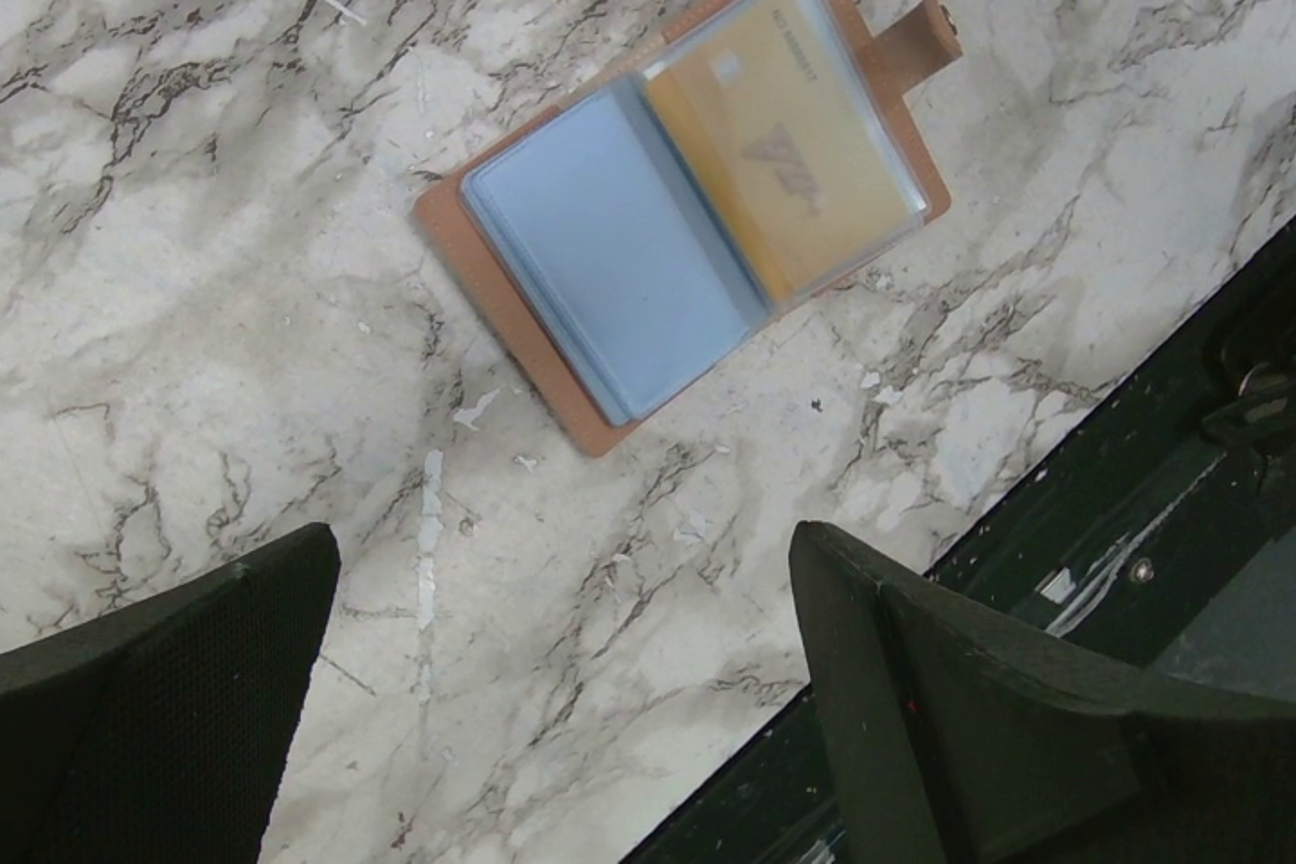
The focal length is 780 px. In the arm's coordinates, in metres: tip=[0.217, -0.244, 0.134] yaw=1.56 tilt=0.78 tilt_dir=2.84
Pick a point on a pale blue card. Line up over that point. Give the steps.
Pale blue card: pixel (614, 252)
Where the gripper would land: (478, 449)
Gap right in the image: about 0.043 m
Gap up in the image: about 0.065 m
Image right, in the arm's axes = (cos(yaw), sin(yaw)) = (cos(1.56), sin(1.56)) = (0.011, 1.000)
Image up, in the arm's axes = (-sin(yaw), cos(yaw)) = (-1.000, 0.011)
Move = gap right * image right + gap up * image up = 0.043 * (0.011, 1.000) + 0.065 * (-1.000, 0.011) = (-0.065, 0.044) m
Goal = tip + move = (0.217, -0.244) + (-0.065, 0.044) = (0.152, -0.200) m
Length of the move = sqrt((-0.065)^2 + 0.044^2) = 0.078 m
Lined up before the move (within 0.02 m)? 0.078 >= 0.02, so no
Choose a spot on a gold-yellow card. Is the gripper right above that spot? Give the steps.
Gold-yellow card: pixel (785, 144)
Where the gripper would land: (478, 449)
Gap right in the image: about 0.100 m
Gap up in the image: about 0.101 m
Image right, in the arm's axes = (cos(yaw), sin(yaw)) = (cos(1.56), sin(1.56)) = (0.011, 1.000)
Image up, in the arm's axes = (-sin(yaw), cos(yaw)) = (-1.000, 0.011)
Move = gap right * image right + gap up * image up = 0.100 * (0.011, 1.000) + 0.101 * (-1.000, 0.011) = (-0.100, 0.101) m
Goal = tip + move = (0.217, -0.244) + (-0.100, 0.101) = (0.117, -0.143) m
Length of the move = sqrt((-0.100)^2 + 0.101^2) = 0.142 m
Lined up (within 0.02 m)? 0.142 >= 0.02, so no
